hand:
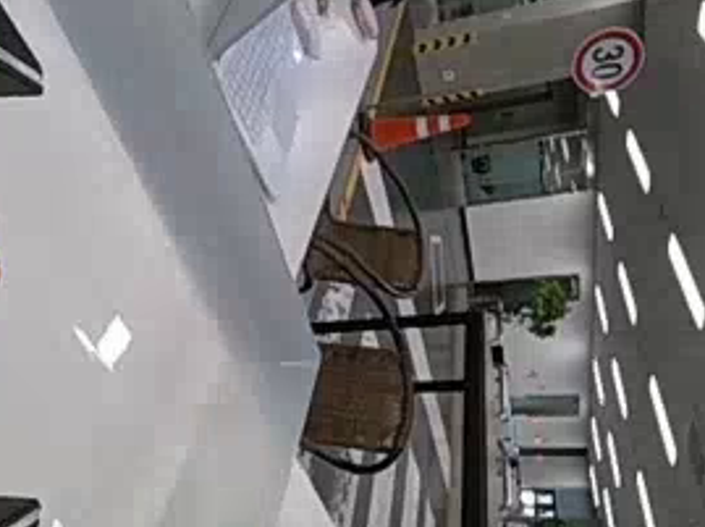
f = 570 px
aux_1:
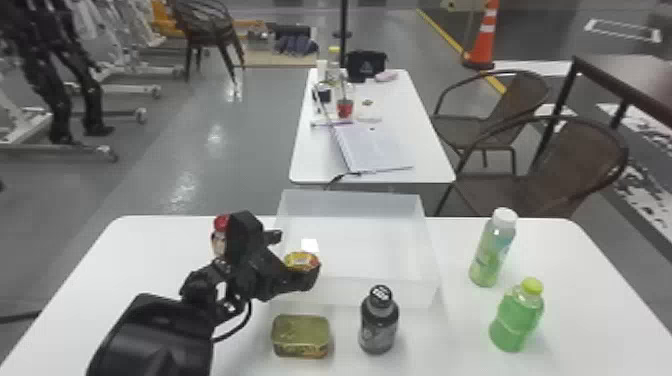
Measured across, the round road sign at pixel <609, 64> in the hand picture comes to 0.5 meters.
